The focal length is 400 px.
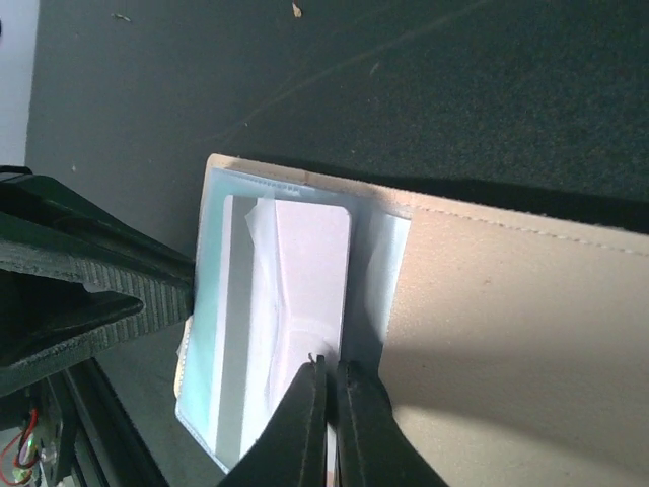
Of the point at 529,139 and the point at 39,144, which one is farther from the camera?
the point at 39,144

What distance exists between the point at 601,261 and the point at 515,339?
0.019 metres

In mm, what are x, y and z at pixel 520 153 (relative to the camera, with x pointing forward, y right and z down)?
(78, 39, -18)

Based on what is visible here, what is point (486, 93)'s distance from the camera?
0.272 feet

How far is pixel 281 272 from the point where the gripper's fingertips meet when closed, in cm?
3.1

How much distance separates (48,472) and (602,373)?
0.375m

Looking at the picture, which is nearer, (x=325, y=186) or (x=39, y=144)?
(x=325, y=186)

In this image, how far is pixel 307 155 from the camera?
4.78 inches

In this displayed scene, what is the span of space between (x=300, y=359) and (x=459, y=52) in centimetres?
8.2

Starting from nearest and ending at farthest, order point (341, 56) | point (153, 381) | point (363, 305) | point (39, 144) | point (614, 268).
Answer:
point (614, 268) → point (363, 305) → point (341, 56) → point (153, 381) → point (39, 144)

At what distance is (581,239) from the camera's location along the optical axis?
0.064 metres

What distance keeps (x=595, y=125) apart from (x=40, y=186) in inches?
6.86

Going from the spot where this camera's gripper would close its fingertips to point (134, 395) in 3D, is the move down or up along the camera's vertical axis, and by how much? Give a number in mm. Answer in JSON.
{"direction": "down", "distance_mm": 48}

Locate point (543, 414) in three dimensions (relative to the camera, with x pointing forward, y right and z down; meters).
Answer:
(0.066, 0.038, 0.029)

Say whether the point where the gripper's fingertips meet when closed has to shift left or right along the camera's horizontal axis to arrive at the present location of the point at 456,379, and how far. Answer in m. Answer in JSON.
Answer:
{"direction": "right", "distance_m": 0.024}

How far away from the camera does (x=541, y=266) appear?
6.6 centimetres

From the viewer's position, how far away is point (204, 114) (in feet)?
0.553

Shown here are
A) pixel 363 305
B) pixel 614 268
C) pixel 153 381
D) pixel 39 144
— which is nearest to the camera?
pixel 614 268

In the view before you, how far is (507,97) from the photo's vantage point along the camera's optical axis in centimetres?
8.0

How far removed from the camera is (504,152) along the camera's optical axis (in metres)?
0.080

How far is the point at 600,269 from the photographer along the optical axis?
6.2 centimetres

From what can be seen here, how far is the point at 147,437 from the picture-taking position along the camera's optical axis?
19.8 cm

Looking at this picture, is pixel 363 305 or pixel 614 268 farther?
pixel 363 305

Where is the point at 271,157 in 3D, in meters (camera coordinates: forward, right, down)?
(0.134, -0.017, -0.029)

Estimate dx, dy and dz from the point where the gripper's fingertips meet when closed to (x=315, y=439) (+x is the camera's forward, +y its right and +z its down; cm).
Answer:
(-3.2, -0.4, -0.2)

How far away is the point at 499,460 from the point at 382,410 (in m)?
0.024

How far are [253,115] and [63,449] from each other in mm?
284
